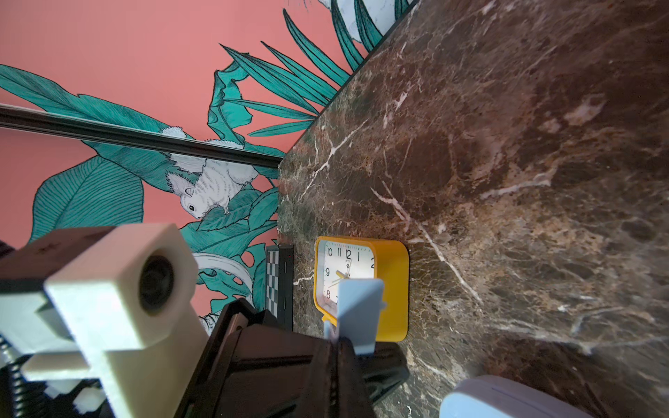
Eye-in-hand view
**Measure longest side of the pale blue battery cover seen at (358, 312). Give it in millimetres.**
32 millimeters.

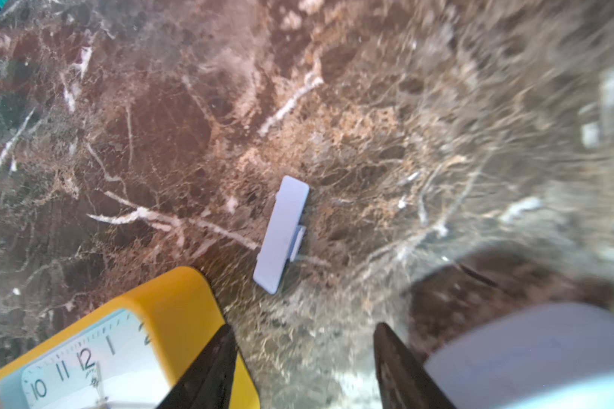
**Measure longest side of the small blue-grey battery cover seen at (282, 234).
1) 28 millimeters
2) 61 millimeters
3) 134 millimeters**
2) 61 millimeters

